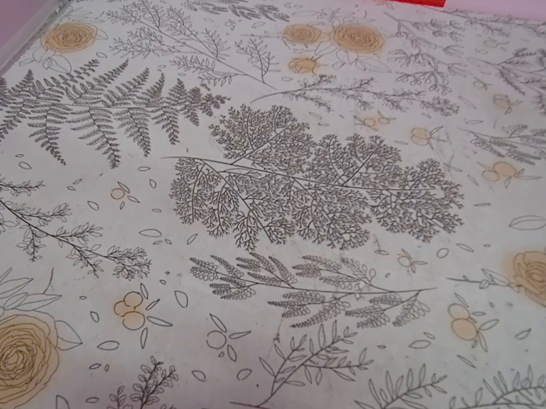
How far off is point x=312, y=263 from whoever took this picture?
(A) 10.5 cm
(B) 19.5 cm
(B)
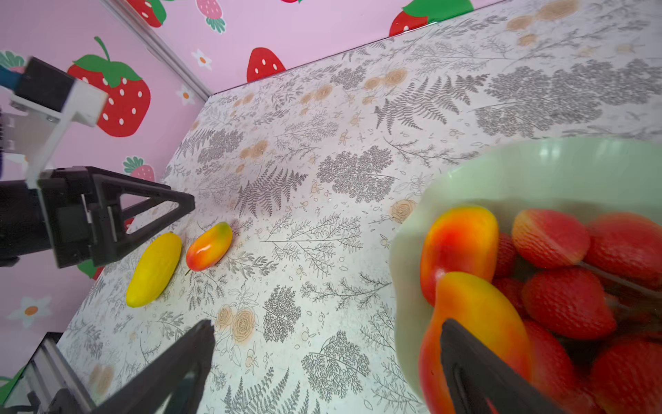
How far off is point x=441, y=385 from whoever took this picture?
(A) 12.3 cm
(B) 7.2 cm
(A)
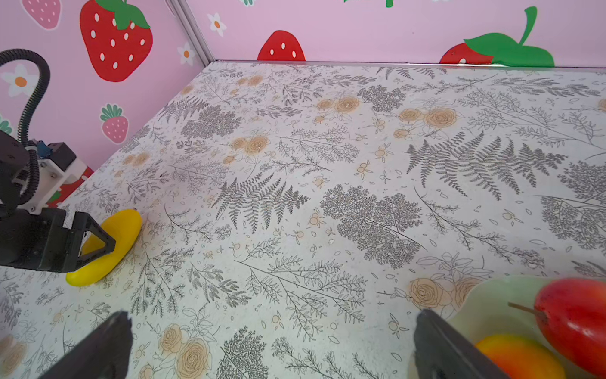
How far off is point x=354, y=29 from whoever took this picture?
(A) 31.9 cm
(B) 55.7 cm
(B)
